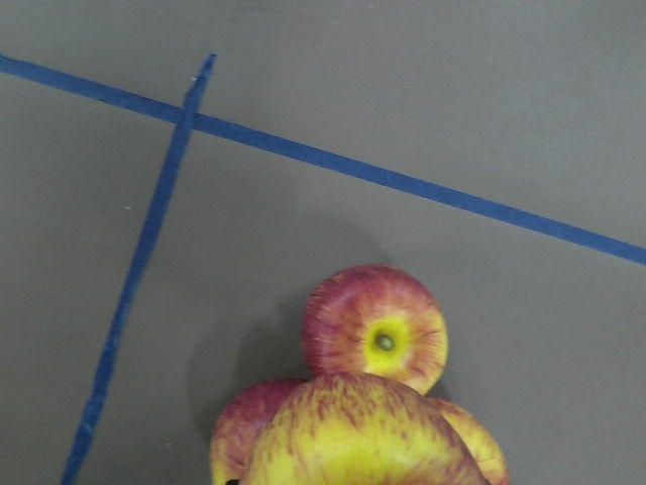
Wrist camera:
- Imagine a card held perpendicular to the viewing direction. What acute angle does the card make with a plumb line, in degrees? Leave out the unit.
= 85
